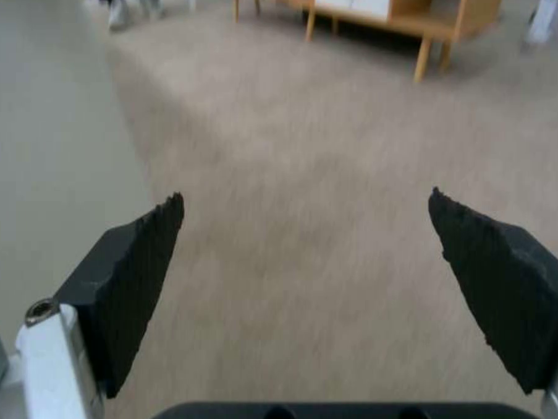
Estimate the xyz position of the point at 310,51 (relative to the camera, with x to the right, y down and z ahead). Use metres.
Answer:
(0.185, -0.700, 1.763)

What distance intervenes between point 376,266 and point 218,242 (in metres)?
0.34

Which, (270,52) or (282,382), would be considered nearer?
(282,382)

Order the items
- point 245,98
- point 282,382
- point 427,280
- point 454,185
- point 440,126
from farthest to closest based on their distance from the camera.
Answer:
1. point 245,98
2. point 440,126
3. point 454,185
4. point 427,280
5. point 282,382

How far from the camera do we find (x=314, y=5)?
156.8cm

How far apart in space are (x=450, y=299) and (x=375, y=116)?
67.3cm

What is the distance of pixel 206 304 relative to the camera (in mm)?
570

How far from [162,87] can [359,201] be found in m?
1.10

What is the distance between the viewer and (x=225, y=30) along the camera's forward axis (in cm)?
227.4

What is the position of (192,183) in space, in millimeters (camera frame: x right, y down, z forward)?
(-243, -56, 850)

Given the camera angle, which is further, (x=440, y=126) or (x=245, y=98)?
(x=245, y=98)

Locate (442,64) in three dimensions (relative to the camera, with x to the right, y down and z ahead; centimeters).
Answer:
(81.8, -54.5, 148.2)

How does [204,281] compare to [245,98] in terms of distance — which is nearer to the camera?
[204,281]

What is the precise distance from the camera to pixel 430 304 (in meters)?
0.54

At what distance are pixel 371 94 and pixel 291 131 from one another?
0.43m

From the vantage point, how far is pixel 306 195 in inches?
30.92

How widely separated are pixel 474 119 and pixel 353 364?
915 millimetres

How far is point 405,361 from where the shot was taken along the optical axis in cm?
47.5

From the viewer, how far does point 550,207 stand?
71.0cm

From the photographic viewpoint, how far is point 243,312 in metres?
0.55

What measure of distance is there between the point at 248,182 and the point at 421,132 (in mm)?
601

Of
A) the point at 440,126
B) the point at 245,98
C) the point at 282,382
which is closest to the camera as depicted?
the point at 282,382

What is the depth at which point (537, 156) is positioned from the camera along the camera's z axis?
2.844ft
